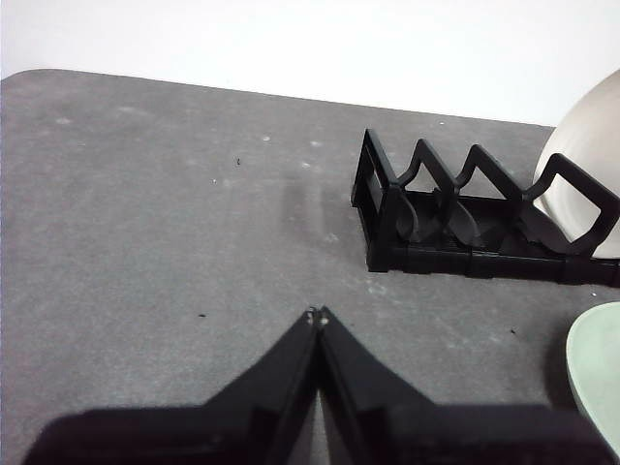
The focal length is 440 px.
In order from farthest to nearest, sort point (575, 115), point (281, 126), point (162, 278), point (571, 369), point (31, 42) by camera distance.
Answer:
point (31, 42)
point (281, 126)
point (575, 115)
point (162, 278)
point (571, 369)

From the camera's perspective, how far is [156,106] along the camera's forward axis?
0.598m

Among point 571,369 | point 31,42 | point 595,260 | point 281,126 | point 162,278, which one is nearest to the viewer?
point 571,369

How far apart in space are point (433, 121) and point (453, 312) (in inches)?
18.40

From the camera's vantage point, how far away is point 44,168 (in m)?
0.417

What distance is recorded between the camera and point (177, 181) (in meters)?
0.430

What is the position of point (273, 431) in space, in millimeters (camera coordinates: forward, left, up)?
(69, 7, -31)

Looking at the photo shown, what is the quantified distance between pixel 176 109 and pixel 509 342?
498 mm

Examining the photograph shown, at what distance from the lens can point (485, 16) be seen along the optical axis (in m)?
0.681

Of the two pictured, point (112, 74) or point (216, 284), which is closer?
point (216, 284)

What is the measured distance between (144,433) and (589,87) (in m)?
0.893

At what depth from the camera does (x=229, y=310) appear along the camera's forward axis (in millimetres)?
295

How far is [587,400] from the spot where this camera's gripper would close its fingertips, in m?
0.195

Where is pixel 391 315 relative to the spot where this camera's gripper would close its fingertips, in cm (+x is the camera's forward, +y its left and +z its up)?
(19.1, -5.2, -2.9)

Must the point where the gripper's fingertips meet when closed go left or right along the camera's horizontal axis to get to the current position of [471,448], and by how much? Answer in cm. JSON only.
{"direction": "right", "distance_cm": 1.7}

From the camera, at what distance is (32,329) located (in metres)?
0.259

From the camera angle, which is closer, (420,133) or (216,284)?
(216,284)

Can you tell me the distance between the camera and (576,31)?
2.290 ft

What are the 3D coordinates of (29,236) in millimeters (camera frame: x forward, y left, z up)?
(330, 214, -3)

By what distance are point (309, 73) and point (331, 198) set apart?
1.134 ft

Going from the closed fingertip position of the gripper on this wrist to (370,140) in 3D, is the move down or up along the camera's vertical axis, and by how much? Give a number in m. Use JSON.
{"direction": "up", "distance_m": 0.112}

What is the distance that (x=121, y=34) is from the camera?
658mm

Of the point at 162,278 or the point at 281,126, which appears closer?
the point at 162,278

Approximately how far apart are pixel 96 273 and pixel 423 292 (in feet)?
0.783

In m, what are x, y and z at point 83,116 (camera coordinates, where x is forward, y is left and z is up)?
(0.532, 0.280, 0.140)

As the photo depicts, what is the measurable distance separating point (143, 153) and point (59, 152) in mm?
79

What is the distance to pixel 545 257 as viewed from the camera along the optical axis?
0.371 meters
